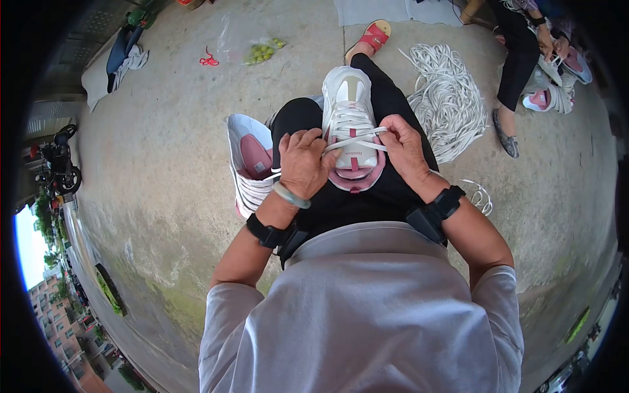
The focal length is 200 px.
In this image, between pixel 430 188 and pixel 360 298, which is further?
pixel 430 188

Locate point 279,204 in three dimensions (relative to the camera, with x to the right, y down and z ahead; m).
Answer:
(-0.065, -0.001, 0.289)

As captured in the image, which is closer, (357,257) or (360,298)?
(360,298)

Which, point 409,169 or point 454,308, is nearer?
point 454,308

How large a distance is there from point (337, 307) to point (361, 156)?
0.250 metres

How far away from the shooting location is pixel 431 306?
16.3 cm

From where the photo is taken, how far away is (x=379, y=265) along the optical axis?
0.219 m

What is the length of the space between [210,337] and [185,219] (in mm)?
1023

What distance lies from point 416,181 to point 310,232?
0.627 ft

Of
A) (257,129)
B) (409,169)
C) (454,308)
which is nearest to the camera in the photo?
(454,308)

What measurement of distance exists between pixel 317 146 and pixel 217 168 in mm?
743

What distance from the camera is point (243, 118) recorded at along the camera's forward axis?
514mm

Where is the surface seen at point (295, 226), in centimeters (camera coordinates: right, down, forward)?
(-4.8, 3.5, 32.8)

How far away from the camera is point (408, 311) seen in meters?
0.168

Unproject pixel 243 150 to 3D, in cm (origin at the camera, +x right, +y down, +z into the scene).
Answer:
(-23.6, -16.0, 53.9)

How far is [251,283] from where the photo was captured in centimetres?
29.6

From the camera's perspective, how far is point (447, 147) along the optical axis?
635 millimetres

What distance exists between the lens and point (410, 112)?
1.265 ft

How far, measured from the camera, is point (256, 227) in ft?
0.954

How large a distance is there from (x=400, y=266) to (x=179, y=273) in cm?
149.3

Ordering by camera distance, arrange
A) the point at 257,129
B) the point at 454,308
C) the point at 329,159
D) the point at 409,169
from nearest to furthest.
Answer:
the point at 454,308
the point at 409,169
the point at 329,159
the point at 257,129

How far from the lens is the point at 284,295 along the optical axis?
0.200 m

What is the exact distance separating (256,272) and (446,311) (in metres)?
0.274
